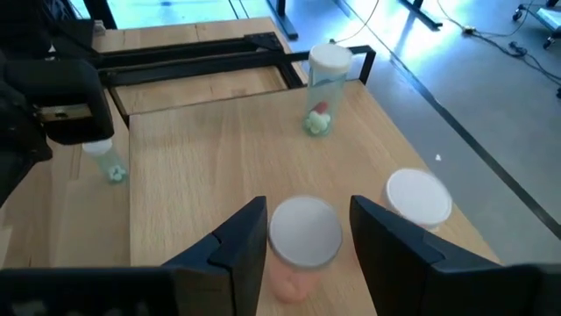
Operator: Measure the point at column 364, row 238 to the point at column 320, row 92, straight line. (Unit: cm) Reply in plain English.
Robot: The distance of the point at column 364, row 238 from the point at column 320, row 92 is about 12.2 cm.
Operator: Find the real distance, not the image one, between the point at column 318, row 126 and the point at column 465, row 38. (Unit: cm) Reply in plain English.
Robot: The direct distance between the point at column 318, row 126 and the point at column 465, row 38 works out to 287.6 cm.
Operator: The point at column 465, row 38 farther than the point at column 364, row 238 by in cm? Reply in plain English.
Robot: Along the depth axis, the point at column 465, row 38 lies beyond the point at column 364, row 238 by 233.7 cm.
